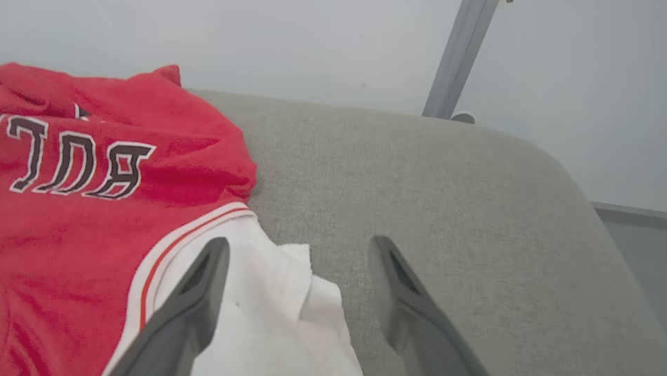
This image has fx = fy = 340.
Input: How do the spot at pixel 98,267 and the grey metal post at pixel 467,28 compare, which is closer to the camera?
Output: the spot at pixel 98,267
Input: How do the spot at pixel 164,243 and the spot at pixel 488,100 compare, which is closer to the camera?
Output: the spot at pixel 164,243
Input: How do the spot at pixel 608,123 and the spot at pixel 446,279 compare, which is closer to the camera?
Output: the spot at pixel 446,279
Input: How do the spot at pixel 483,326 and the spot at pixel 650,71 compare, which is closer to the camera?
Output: the spot at pixel 483,326
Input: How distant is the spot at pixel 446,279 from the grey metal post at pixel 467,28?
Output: roughly 16.0 inches
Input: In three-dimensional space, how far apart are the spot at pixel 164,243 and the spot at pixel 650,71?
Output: roughly 27.9 inches
